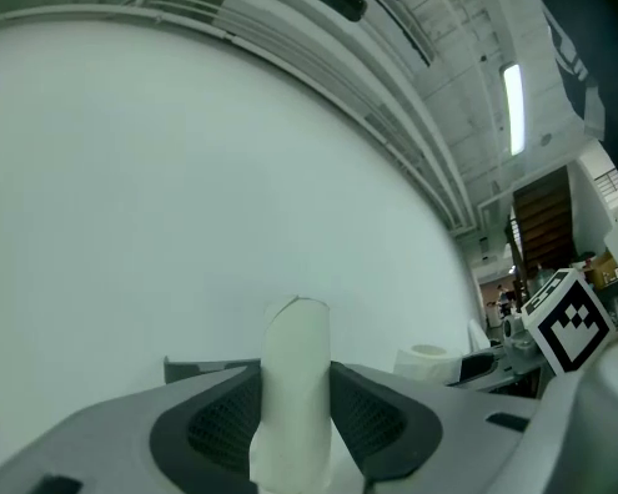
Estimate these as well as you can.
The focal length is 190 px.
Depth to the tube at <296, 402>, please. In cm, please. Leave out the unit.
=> 8.8
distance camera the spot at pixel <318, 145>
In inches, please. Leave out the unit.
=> 31.3
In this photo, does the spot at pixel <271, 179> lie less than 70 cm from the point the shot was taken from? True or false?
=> True.
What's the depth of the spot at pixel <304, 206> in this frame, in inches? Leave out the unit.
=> 20.9
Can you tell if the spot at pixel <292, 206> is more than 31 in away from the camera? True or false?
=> False.
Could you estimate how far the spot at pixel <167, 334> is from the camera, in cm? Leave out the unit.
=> 20.3
